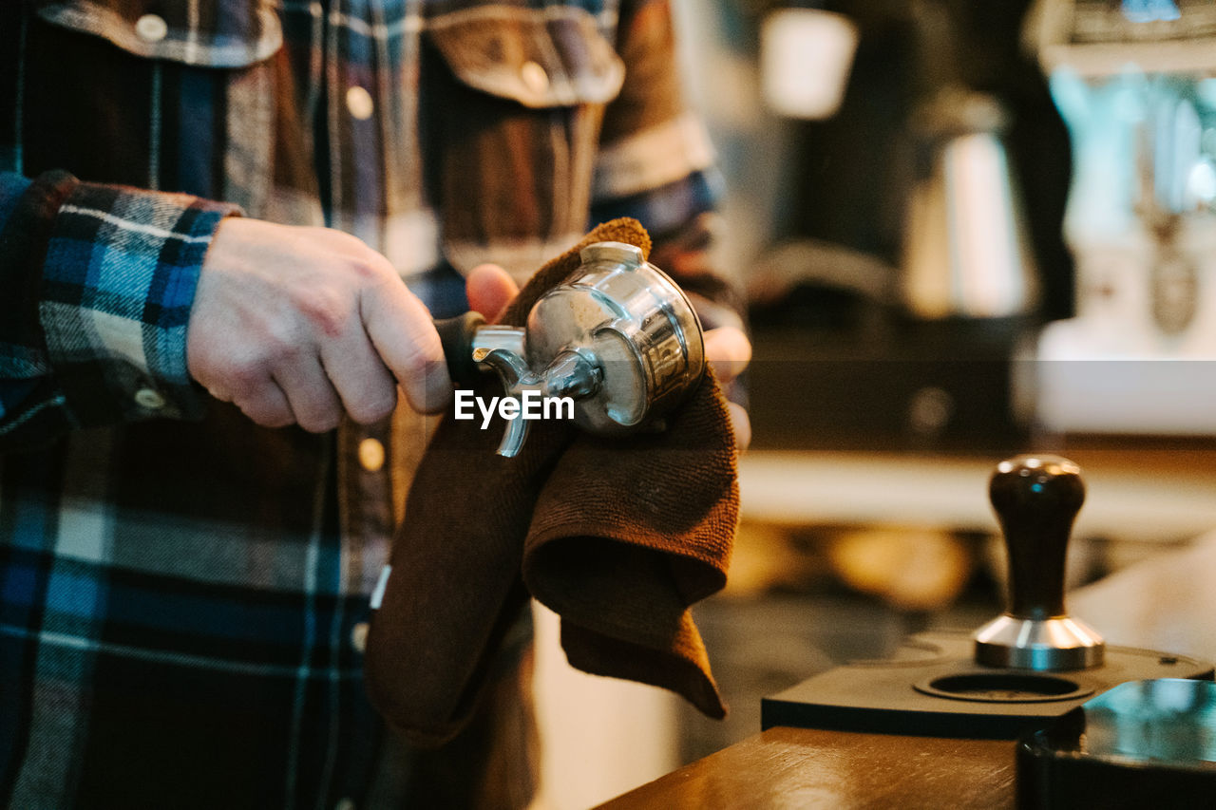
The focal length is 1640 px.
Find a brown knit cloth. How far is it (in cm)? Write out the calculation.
Location: (559, 547)
Opposite edges: (372, 697), (722, 412)
Size in pixels = √((722 - 372)² + (697 - 412)²) = 451 px
Real size ≈ 18.3 cm
Depth = focal length × real size / size in pixels = 1640 × 18.3 / 451 = 66.5 cm
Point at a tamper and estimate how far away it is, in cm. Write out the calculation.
Location: (1036, 570)
Opposite edges: (1036, 458), (1038, 669)
Size in pixels = √((1038 - 1036)² + (669 - 458)²) = 211 px
Real size ≈ 9.6 cm
Depth = focal length × real size / size in pixels = 1640 × 9.6 / 211 = 74.6 cm
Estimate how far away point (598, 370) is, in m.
0.611
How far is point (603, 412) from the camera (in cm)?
62.5
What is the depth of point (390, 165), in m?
0.852
